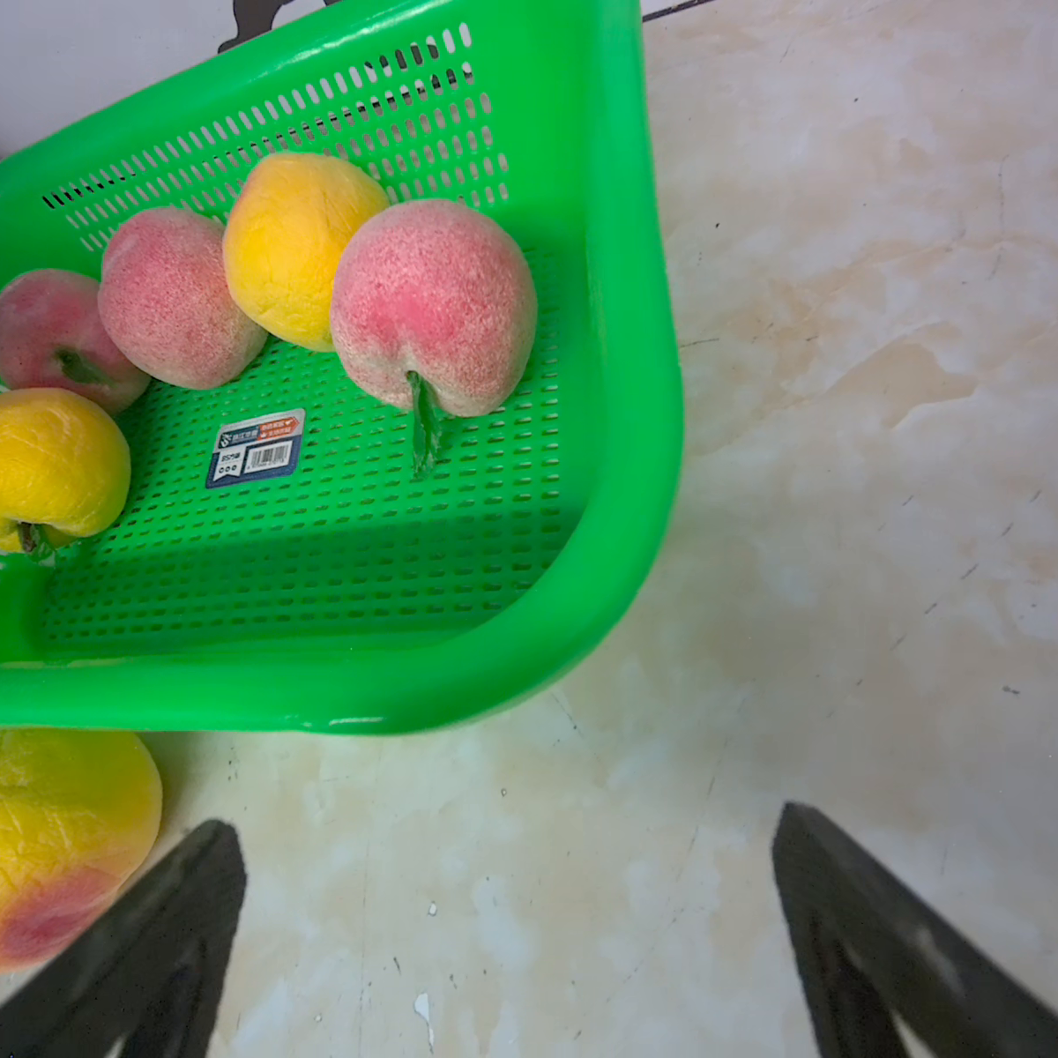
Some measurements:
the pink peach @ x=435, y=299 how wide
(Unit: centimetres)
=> approx. 7.4 centimetres
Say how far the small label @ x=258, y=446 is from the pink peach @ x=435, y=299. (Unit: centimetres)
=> approx. 14.2 centimetres
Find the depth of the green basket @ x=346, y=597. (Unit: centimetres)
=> approx. 25.0 centimetres
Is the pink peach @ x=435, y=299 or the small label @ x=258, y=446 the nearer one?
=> the pink peach
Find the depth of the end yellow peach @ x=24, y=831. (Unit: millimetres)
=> approx. 190 millimetres
